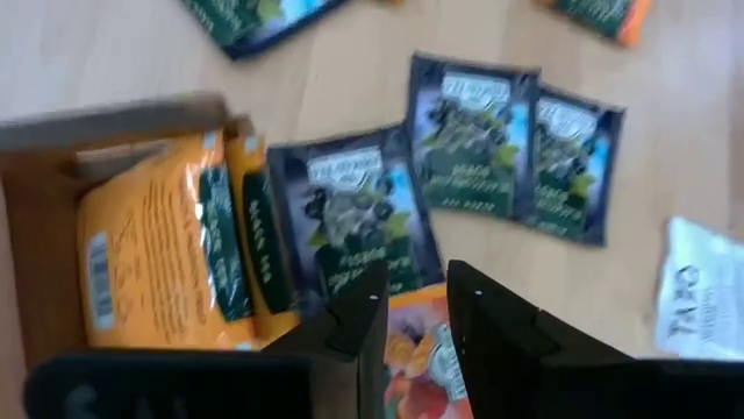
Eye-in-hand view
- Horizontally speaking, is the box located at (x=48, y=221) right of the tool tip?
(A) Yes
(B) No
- (B) No
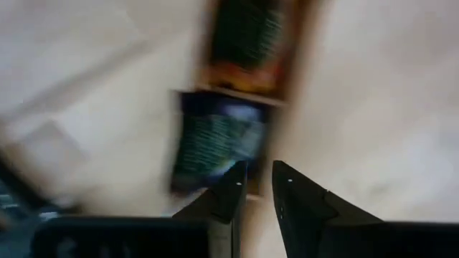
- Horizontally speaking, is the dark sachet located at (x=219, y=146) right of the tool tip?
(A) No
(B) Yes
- (A) No
